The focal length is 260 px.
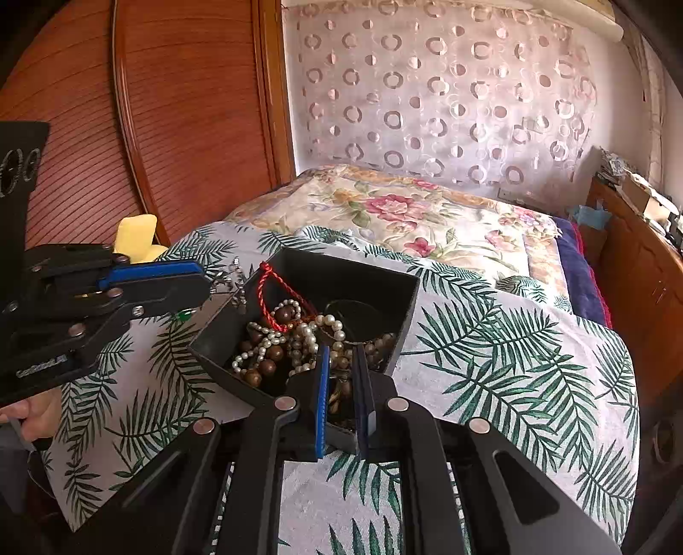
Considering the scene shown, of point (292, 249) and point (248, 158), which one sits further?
point (248, 158)

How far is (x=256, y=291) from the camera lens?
0.213m

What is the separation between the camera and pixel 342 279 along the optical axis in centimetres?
22.1

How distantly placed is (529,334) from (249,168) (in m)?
1.245

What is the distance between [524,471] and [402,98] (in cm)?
204.2

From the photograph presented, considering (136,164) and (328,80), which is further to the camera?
(328,80)

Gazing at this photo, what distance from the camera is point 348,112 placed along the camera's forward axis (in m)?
1.716

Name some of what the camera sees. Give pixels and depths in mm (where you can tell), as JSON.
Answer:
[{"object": "chain", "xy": [232, 278]}, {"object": "black box", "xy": [350, 278], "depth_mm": 217}, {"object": "red cord", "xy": [273, 294]}, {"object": "green bead", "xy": [183, 316]}]

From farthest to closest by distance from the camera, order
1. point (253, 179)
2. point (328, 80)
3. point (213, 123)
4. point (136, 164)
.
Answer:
point (328, 80) > point (253, 179) > point (213, 123) > point (136, 164)

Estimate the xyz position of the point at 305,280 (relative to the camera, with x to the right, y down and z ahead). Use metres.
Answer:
(-0.031, -0.007, 0.238)

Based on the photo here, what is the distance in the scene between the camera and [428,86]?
4.399 feet

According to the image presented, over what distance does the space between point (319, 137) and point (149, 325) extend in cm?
213.8

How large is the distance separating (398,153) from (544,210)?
3.931 ft

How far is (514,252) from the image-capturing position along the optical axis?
2.553ft

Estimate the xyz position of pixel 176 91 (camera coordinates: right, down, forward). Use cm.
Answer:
(-58.6, -70.3, 60.0)

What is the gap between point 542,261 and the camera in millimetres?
731

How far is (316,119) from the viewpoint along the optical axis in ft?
6.028

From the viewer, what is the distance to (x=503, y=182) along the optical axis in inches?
60.56
